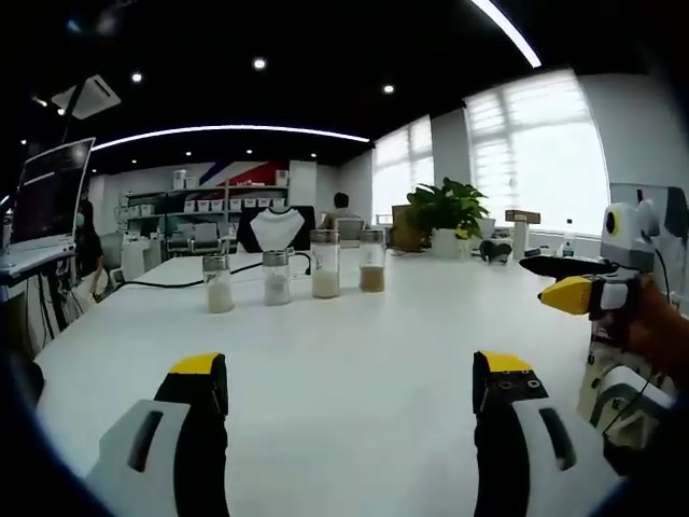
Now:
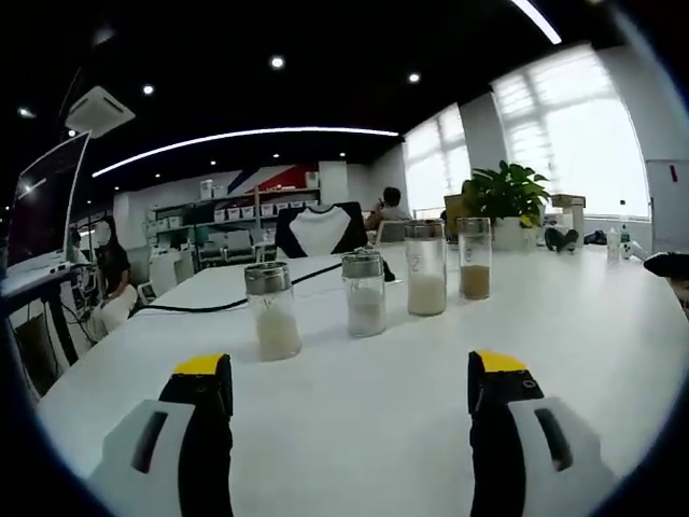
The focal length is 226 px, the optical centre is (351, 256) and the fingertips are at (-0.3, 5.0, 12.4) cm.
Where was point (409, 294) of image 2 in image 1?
[313, 283]
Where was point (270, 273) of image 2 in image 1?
[218, 258]
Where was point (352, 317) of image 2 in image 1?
[268, 293]
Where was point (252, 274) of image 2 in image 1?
[208, 259]
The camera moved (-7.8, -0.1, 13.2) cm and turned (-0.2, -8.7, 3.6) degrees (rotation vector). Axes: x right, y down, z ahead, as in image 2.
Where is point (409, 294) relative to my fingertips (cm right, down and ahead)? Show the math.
In image 1: (313, 283)
Lens distortion: small
With the camera's turn undone = (313, 283) rotated by (0.2, 8.7, -3.6) degrees = (349, 283)
Disparity in x = 349 - 409 = -60 px
Pixels from centre = 349 - 351 = -2 px
Depth = (focal length * move right - pixels from centre * move ahead) / disparity = (226 * (-7.8) - (-2) * 13.2) / (-60) = (-1762.8 - (-26.4)) / (-60) = -1736.4 / (-60) = 28.9 cm
Right of the camera ≈ 7.7 cm
Down from the camera ≈ 4.9 cm
Offset = (right, down, depth) - fingertips = (7.7, 4.9, 28.9) - (-0.3, 5.0, 12.4) = (8.0, -0.1, 16.5) cm
Between the fingers? no
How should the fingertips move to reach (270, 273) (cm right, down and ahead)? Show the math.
In image 1: (218, 258)
Lens distortion: too large to triangulate
Depth by eye ≈ 18.7 cm
Right of the camera ≈ -7.0 cm
Down from the camera ≈ 1.4 cm
Offset = (right, down, depth) - fingertips = (-7.0, 1.4, 18.7) - (-0.3, 5.0, 12.4) = (-6.7, -3.6, 6.3) cm
Between the fingers? no
